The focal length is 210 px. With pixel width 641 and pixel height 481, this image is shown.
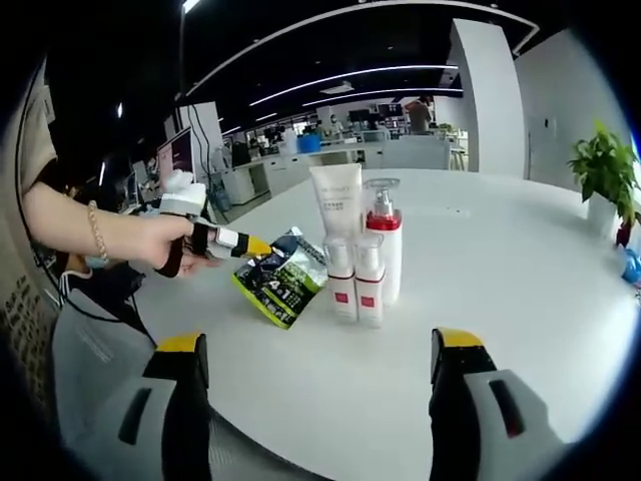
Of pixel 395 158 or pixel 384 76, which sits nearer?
pixel 395 158

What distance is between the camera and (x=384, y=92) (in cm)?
413.9

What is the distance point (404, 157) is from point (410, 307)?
110.1 cm

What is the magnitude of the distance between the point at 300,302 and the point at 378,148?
7.485ft

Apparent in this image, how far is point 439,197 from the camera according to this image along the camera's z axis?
579mm

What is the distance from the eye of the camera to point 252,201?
3571mm

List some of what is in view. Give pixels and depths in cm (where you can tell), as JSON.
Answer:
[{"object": "white worktop", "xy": [521, 301]}, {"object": "red-collared pump bottle", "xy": [387, 246]}, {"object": "potted plant", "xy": [604, 170]}, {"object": "white tube", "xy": [337, 205], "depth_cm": 23.7}, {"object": "green-and-black sachet", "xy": [282, 277], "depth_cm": 30.5}]

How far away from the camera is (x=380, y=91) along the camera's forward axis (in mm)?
4145

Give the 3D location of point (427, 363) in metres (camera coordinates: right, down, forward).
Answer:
(0.117, 0.134, 0.178)

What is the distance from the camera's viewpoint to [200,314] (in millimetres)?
310

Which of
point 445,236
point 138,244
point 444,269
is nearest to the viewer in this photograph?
point 138,244

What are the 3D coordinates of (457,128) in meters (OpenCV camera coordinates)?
(3.348, -2.689, 3.776)

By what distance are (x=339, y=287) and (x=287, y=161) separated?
9.221 feet

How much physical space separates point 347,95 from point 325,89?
0.579m

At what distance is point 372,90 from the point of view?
4.186 m

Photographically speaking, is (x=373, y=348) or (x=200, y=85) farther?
(x=200, y=85)

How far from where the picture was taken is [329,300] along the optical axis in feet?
0.991

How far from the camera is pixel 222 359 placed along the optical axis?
8.88 inches
